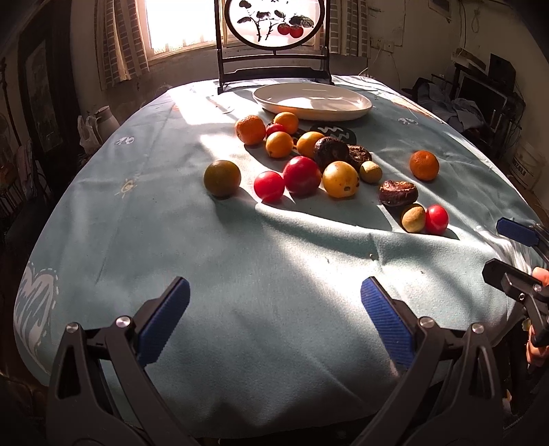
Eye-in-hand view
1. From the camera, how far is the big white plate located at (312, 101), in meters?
0.434 m
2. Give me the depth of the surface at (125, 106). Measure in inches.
39.5 in
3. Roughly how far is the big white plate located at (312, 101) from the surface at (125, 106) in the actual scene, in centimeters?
131.2 cm
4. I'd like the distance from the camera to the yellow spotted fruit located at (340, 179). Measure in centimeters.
19.4 cm
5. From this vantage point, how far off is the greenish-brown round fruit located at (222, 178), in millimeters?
201 mm
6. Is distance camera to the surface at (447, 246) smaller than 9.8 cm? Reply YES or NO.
NO
